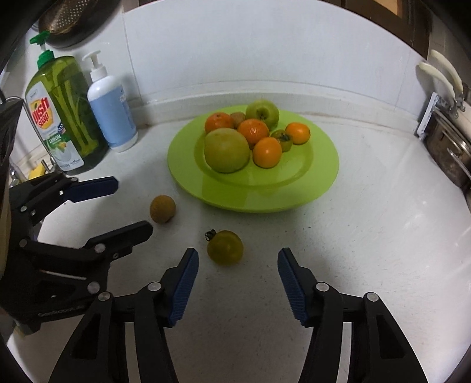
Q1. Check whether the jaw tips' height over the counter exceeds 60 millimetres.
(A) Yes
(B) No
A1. B

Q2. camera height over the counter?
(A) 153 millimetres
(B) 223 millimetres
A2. A

